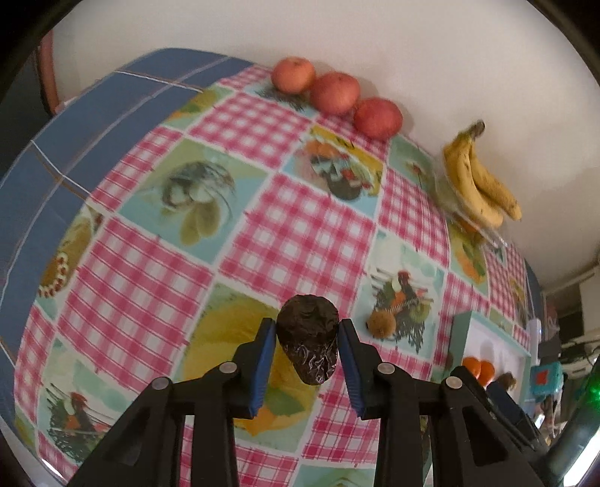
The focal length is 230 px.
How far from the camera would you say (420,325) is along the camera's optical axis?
22.6 centimetres

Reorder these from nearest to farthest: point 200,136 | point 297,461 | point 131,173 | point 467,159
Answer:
point 297,461, point 131,173, point 200,136, point 467,159

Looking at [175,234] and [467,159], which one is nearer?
[175,234]

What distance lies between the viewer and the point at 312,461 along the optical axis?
14.4cm

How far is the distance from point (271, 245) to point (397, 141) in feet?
1.030

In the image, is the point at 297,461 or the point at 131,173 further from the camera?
the point at 131,173

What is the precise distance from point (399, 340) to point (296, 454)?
0.483 feet

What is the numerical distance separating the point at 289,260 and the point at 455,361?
0.713 ft

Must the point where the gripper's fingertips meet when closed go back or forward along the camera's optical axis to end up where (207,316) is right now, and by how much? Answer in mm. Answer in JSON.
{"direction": "forward", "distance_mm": 33}

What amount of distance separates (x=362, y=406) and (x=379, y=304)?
0.547ft

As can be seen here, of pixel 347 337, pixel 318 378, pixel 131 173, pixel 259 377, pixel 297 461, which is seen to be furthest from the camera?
pixel 131 173

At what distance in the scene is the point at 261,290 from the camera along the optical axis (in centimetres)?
18.5

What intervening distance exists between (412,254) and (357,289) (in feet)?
0.299

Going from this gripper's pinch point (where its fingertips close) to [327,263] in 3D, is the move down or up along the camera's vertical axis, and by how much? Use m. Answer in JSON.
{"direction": "up", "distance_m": 0.035}

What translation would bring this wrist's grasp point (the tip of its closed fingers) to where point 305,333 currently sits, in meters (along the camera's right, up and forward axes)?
(0.001, 0.000, -0.020)

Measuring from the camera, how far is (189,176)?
19.6 cm

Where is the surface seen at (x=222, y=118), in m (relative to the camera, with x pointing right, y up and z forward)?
(-0.100, 0.180, 0.232)

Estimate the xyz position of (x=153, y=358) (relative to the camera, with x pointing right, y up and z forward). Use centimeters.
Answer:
(-11.5, -7.2, 13.7)

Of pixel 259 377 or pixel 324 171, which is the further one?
pixel 324 171

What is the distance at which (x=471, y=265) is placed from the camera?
0.949ft

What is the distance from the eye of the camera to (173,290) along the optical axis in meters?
0.161

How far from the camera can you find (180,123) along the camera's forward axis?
0.213 m

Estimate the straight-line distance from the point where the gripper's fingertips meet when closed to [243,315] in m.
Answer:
0.064

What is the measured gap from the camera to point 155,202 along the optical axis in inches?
6.96

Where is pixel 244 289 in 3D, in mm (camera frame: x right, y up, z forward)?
(-48, -20, 181)

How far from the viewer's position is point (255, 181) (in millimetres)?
217
